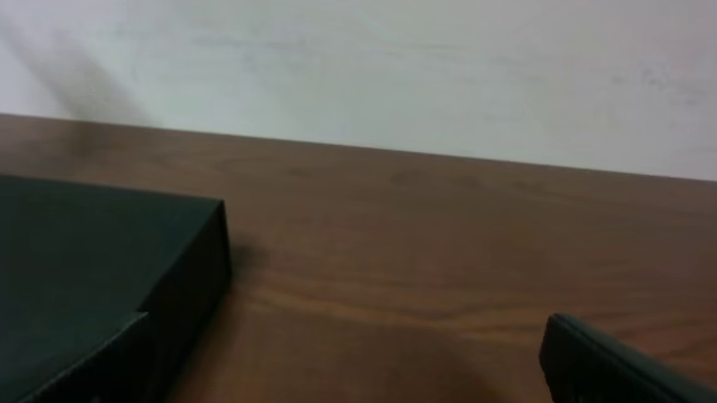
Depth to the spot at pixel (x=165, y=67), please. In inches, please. ~23.0 inches
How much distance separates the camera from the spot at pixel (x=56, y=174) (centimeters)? ~49.1 centimeters
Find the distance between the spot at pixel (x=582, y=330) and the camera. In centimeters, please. ~8.6 centimeters
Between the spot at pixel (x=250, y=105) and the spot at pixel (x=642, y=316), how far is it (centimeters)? ~53.3 centimeters
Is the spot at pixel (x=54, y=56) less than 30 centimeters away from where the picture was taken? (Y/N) N
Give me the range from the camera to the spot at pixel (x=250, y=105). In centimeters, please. ~60.1 centimeters
